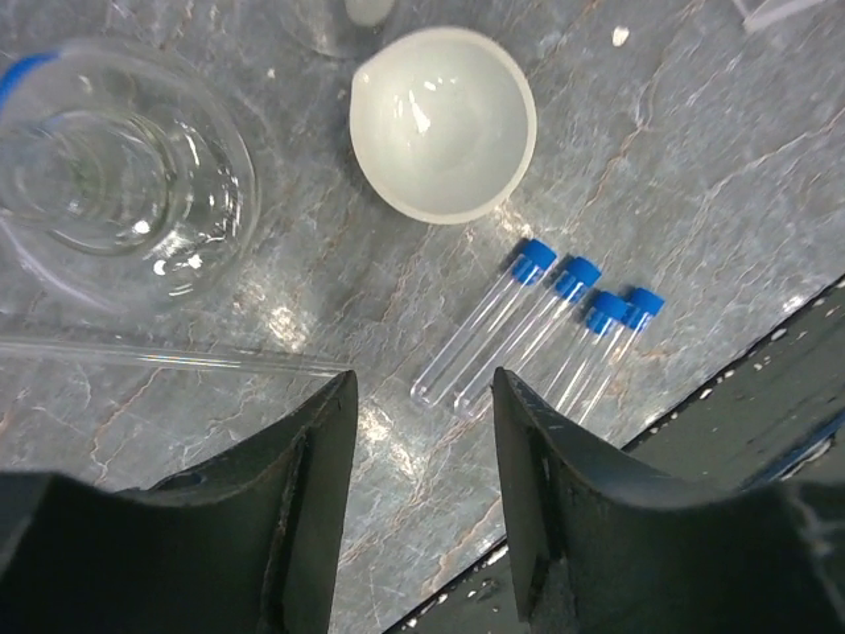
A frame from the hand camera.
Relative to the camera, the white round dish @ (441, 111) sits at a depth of 7.3 inches.
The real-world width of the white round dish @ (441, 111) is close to 2.6 inches.
